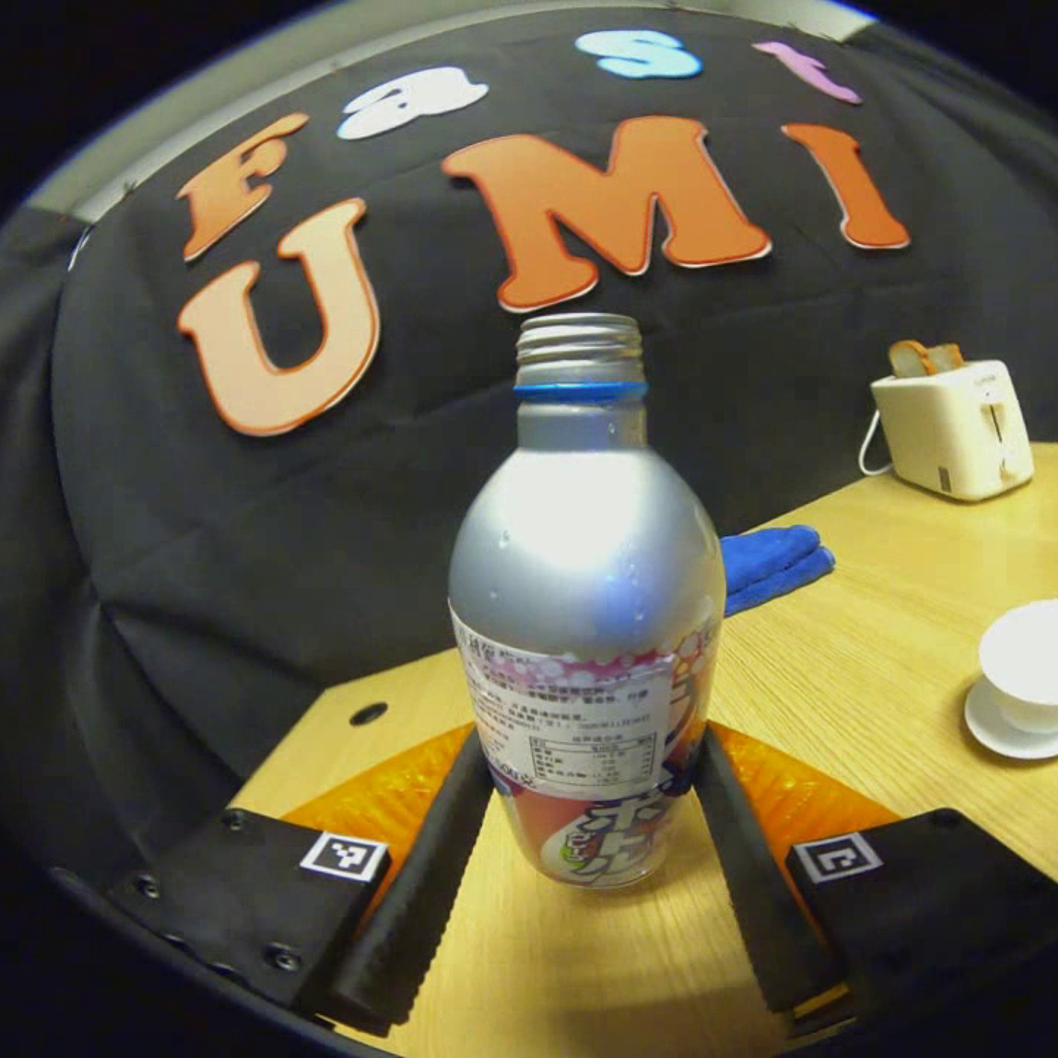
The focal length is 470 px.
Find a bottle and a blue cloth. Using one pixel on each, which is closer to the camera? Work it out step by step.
Bottle: pixel (587, 585), depth ≈ 8.3 cm
Blue cloth: pixel (776, 560), depth ≈ 42.8 cm
Comparison: 8.3 < 42.8
Closer to the camera: bottle
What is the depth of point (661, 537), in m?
0.089
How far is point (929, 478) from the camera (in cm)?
46.4
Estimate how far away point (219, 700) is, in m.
0.516
